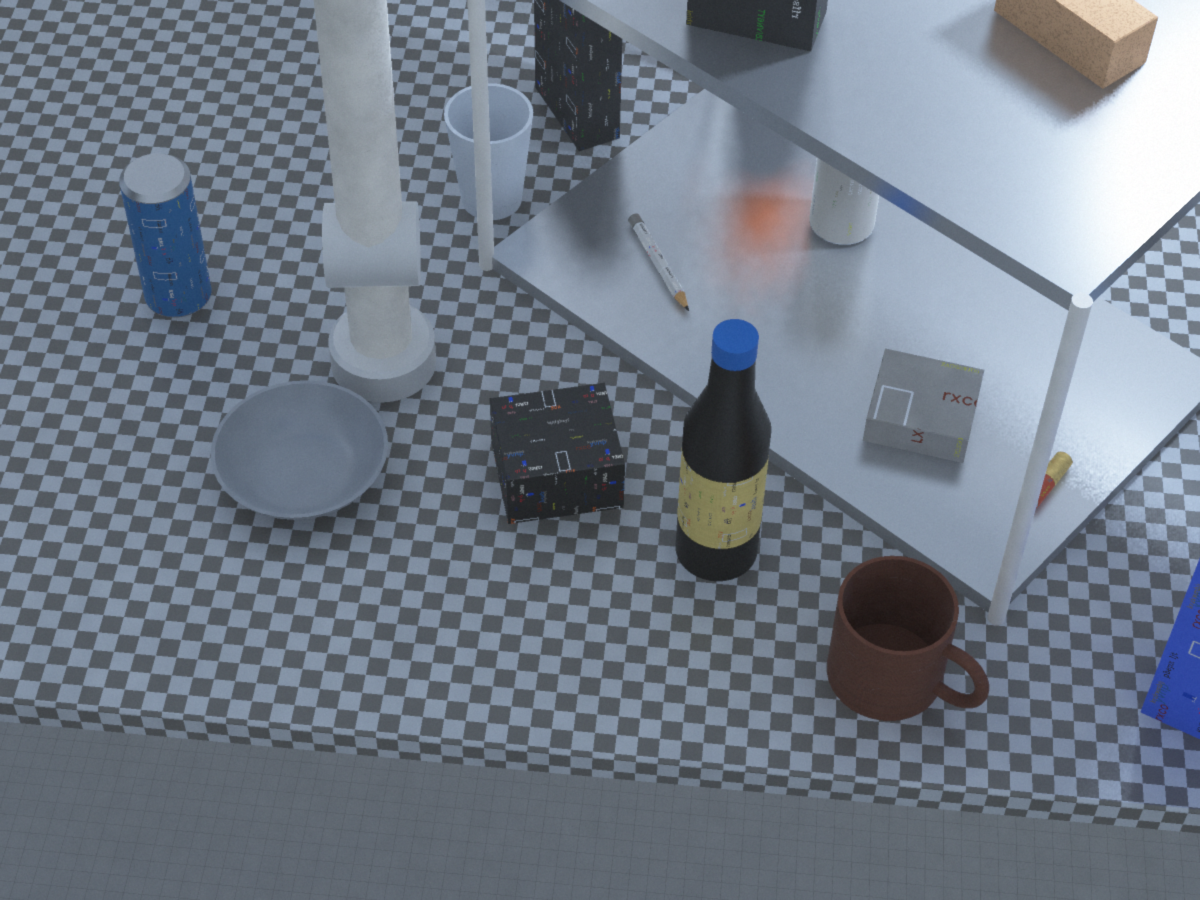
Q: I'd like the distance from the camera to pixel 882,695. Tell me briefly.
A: I'd estimate 1.5 metres.
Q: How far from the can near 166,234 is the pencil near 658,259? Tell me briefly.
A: Somewhere around 0.4 metres.
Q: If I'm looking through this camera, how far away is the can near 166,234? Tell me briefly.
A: Around 1.6 metres.
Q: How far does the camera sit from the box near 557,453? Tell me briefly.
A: Approximately 1.6 metres.
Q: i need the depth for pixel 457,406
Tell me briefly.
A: It's about 1.7 metres away.
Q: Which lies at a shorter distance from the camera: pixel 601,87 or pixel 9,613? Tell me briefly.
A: That's pixel 9,613.
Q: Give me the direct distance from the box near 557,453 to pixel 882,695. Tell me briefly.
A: Estimated: 0.3 metres.
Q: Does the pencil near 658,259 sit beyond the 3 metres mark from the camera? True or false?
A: false
